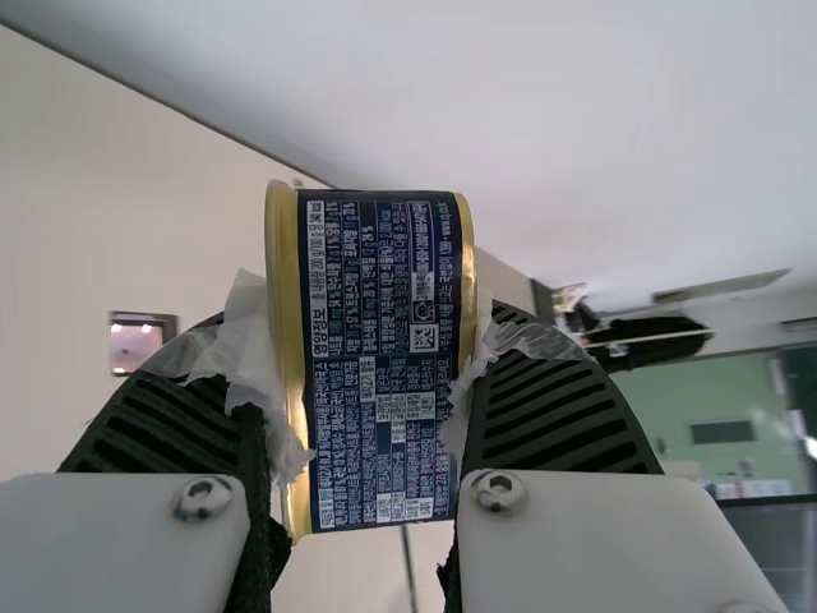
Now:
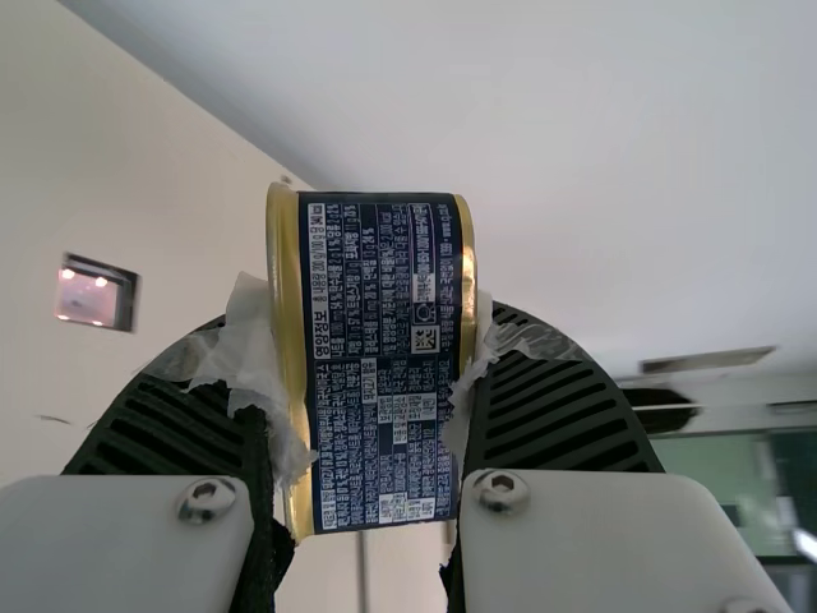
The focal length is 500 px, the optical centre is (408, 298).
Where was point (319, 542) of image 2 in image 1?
hidden
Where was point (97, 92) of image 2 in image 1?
[111, 139]
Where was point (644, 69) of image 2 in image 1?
[656, 43]
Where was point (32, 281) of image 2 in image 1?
[86, 343]
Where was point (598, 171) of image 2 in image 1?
[609, 140]
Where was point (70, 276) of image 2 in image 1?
[118, 329]
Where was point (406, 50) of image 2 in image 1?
[410, 49]
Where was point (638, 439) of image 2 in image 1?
on the gripper
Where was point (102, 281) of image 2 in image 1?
[147, 327]
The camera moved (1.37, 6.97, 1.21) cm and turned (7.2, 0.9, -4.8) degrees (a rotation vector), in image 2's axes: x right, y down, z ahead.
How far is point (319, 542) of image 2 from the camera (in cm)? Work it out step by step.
Match in image 1: hidden, so can't triangulate
Depth ≈ 60.7 cm
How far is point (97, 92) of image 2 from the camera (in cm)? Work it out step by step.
Match in image 1: (111, 139)
Lens distortion: small
Corrected for the turn = (111, 139) rotated by (-7.2, -0.9, 4.8) degrees = (122, 181)
Disparity in y = 181 - 92 = 89 px
Pixels from centre = 181 - 298 = -117 px
Depth = (focal length * move down - pixels from centre * move ahead) / disparity = (500 * 6.97 - (-117) * 1.21) / 89 = (3485 - (-141.57)) / 89 = 3626.57 / 89 = 40.7 cm
